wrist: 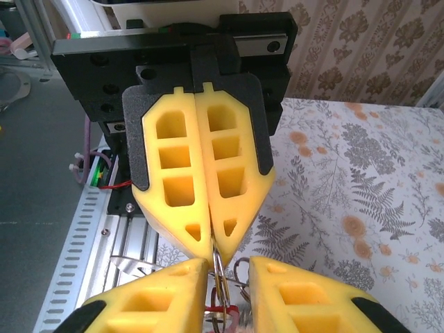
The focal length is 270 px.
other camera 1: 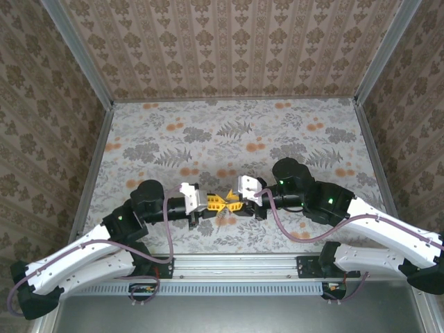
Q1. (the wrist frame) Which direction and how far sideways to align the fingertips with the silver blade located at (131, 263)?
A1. Left: 0.129 metres

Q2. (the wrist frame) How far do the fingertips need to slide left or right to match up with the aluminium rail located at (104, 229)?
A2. Left: 0.176 metres

